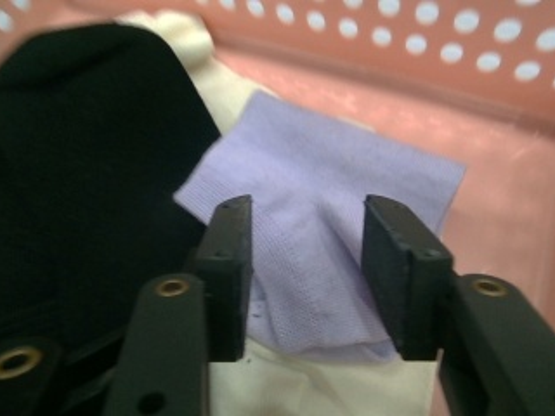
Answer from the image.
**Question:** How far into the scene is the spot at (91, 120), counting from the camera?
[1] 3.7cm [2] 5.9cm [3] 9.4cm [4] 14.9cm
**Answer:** [4] 14.9cm

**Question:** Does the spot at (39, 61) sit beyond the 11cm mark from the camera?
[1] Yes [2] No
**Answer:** [1] Yes

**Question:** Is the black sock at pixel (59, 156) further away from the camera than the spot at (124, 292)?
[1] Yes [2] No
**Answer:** [1] Yes

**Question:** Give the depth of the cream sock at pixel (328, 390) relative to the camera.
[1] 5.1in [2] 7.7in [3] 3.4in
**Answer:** [1] 5.1in

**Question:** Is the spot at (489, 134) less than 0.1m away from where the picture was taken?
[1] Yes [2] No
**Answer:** [2] No

